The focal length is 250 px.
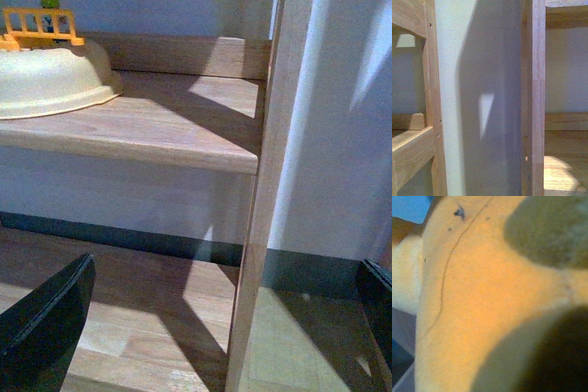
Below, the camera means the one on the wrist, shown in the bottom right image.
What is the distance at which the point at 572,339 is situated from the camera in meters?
0.074

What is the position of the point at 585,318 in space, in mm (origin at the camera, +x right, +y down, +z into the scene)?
(30, 8, 76)

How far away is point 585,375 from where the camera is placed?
6.8 cm

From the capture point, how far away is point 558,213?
8.5 cm

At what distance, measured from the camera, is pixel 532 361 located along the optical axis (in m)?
0.074

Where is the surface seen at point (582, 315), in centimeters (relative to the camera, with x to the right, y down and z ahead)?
(2.9, 0.7, 7.6)

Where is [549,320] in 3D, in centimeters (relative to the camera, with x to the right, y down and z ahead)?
(1.9, 0.8, 7.7)

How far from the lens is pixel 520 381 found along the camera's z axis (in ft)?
0.236

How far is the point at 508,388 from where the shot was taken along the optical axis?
7.2 centimetres

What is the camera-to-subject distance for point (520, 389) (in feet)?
0.233

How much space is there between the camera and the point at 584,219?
0.083 meters

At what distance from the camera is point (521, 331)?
7.8cm
